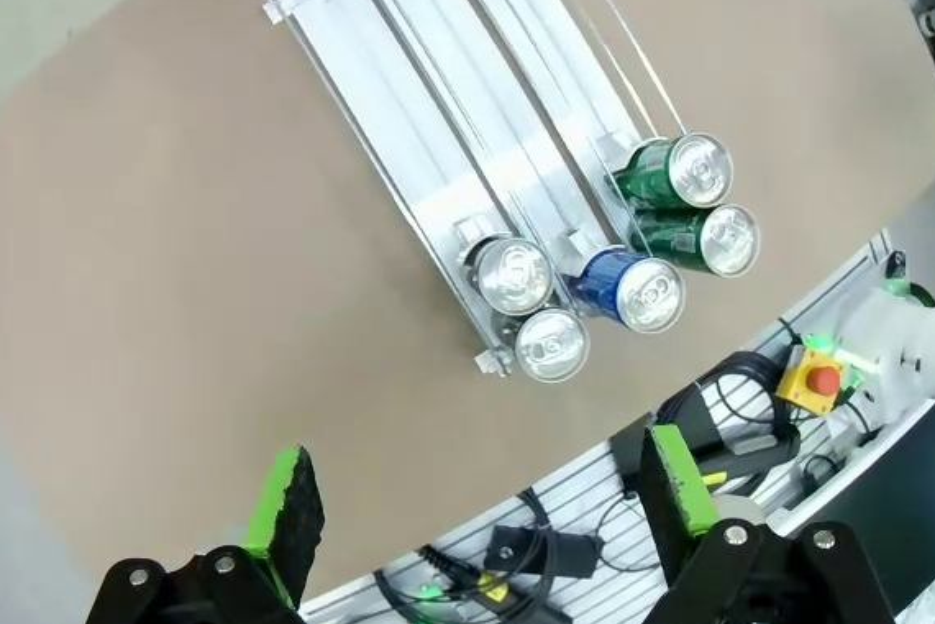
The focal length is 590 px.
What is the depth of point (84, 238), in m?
0.48
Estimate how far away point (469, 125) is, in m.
0.49
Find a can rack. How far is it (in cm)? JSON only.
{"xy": [471, 87], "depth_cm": 48.7}
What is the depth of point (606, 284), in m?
0.40
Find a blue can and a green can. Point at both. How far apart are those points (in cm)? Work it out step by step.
Blue can: at (635, 289), depth ≈ 38.4 cm
Green can: at (716, 240), depth ≈ 38.3 cm
Difference across the image ≈ 7.1 cm
Depth difference = 38.4 − 38.3 = 0.1 cm
Straight-line distance = √(difference across the image² + depth difference²) = √(7.1² + 0.1²) = 7.1 cm
